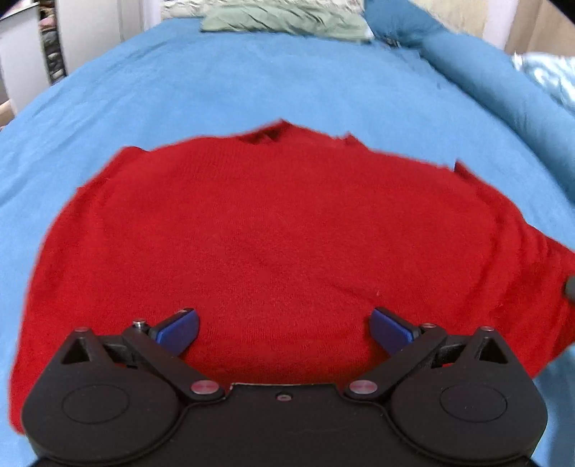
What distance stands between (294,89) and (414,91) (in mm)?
292

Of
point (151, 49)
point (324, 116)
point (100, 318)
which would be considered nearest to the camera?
point (100, 318)

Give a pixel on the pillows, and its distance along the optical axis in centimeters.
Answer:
[283,18], 69.1 centimeters

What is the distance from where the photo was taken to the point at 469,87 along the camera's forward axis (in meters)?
0.54

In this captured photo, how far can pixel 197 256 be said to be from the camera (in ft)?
0.51

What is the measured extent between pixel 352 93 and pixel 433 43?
73.3 cm

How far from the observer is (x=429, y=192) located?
20.5cm

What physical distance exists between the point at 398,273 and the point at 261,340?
93mm

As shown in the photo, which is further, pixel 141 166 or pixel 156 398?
pixel 141 166

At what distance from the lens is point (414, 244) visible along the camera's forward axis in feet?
0.57

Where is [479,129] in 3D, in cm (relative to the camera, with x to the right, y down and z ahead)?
(38.4, -23.4, 38.2)

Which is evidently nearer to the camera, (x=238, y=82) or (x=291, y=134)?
(x=291, y=134)

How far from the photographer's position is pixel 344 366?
124 mm

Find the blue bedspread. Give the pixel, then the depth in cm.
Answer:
(252, 83), 34.9 cm

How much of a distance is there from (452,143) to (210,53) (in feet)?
1.73

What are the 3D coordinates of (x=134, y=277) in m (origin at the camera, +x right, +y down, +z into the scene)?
(-0.089, 0.017, 0.142)

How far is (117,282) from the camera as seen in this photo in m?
0.14

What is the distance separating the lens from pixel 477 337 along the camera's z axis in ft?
0.25

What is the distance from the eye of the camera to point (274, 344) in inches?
5.04
